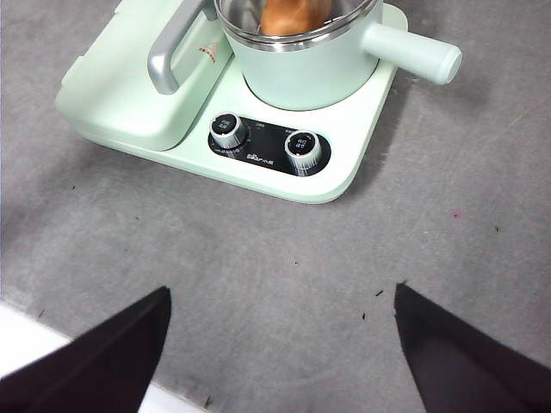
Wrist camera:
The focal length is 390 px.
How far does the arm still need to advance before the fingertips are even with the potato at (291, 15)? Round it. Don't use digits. Twenty-nine centimetres.
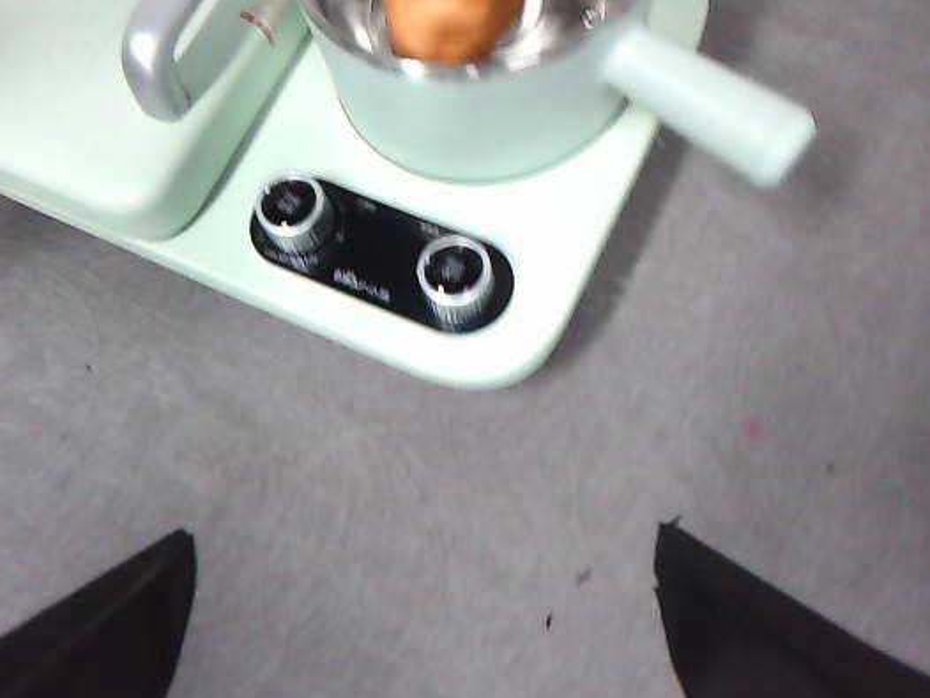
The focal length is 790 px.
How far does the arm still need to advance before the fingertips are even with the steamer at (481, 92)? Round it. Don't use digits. Twenty-three centimetres.
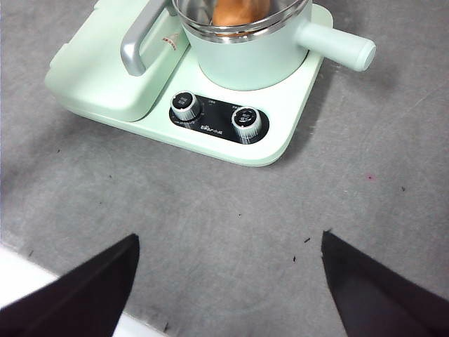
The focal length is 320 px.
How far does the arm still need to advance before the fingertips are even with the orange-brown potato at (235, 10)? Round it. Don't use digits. Twenty-nine centimetres.
